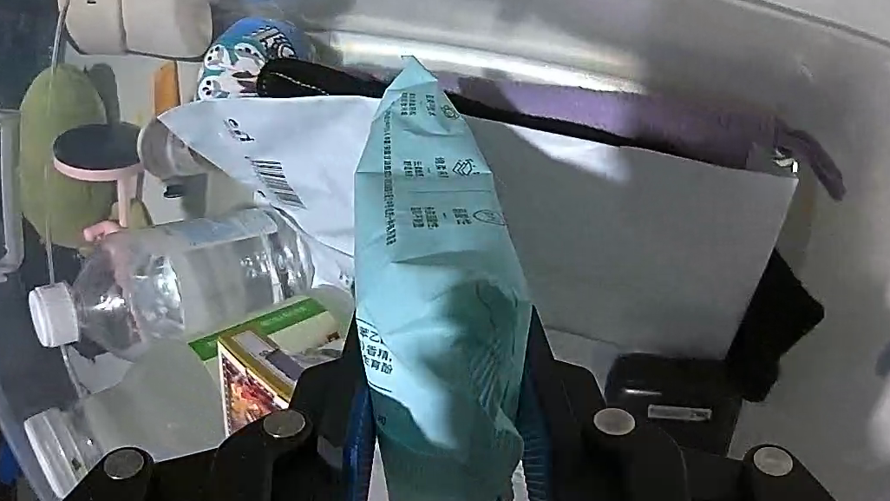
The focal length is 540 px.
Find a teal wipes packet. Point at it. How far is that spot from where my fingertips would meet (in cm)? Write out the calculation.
Where the fingertips would meet: pixel (450, 332), depth ≈ 12.9 cm
Teal wipes packet: pixel (441, 287), depth ≈ 8.8 cm
Forward = object depth - fingertip depth = 8.8 - 12.9 = -4.1 cm
Right of the fingertips ≈ -0.2 cm
Down from the fingertips ≈ -2.0 cm
Straight-line distance = sqrt(forward^2 + right^2 + down^2) = sqrt((-4.1)^2 + (-0.2)^2 + (-2.0)^2) = 4.6 cm
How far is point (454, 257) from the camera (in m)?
0.09
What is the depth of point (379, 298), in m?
0.09
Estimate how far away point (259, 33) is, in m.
0.27
